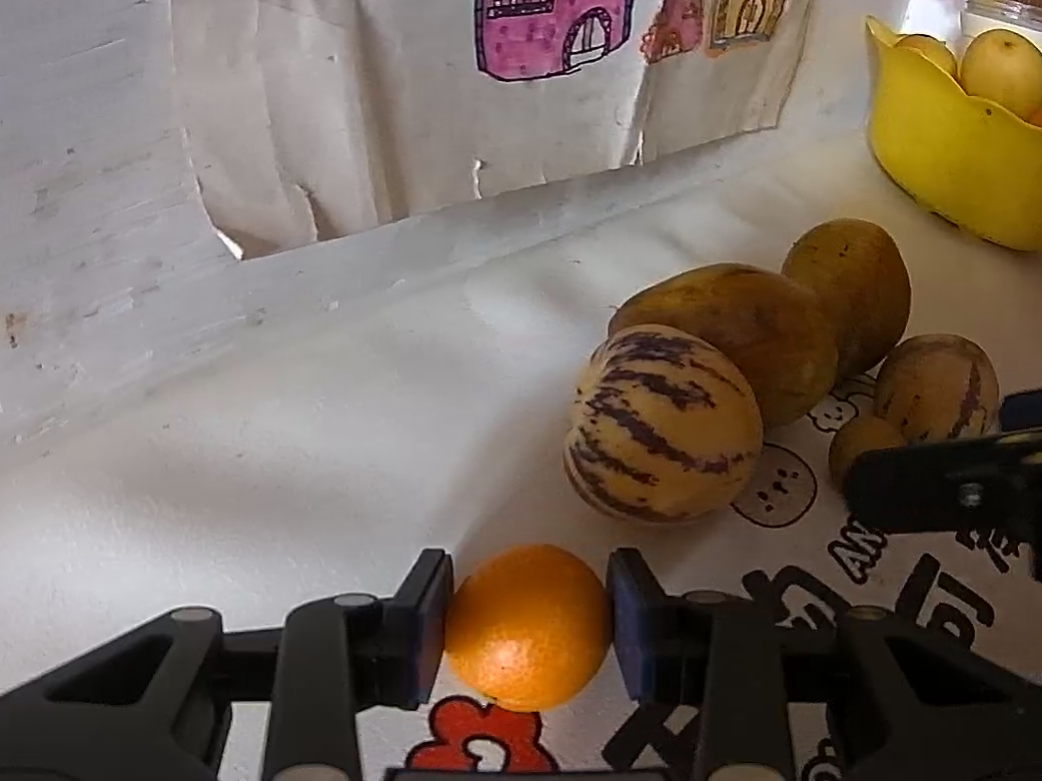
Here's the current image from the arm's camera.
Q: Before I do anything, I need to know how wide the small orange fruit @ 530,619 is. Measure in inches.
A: Best guess: 1.3 inches.
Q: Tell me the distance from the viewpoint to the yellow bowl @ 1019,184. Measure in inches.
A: It's 14.5 inches away.
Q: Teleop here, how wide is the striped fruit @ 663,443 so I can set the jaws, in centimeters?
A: I'd put it at 5.0 centimeters.
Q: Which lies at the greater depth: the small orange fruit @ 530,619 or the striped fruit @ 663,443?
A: That would be the striped fruit.
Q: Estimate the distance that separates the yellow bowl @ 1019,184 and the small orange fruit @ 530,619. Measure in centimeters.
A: Estimated: 41.8 centimeters.
